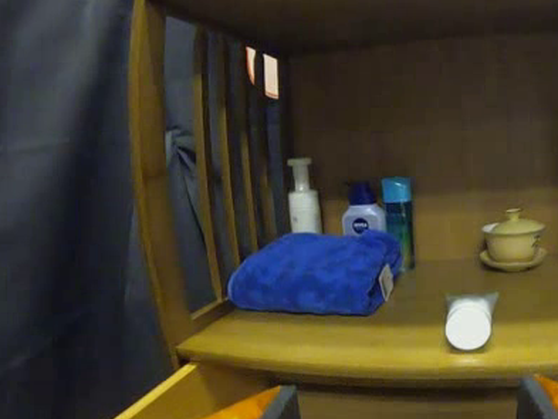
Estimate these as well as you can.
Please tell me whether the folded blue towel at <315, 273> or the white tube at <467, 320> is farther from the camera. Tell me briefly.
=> I think the folded blue towel.
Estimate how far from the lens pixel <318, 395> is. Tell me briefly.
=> About 20.7 inches.
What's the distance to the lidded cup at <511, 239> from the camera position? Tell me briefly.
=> It's 20.9 inches away.
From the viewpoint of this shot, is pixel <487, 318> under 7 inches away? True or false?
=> False.
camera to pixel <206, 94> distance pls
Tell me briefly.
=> 19.9 inches.
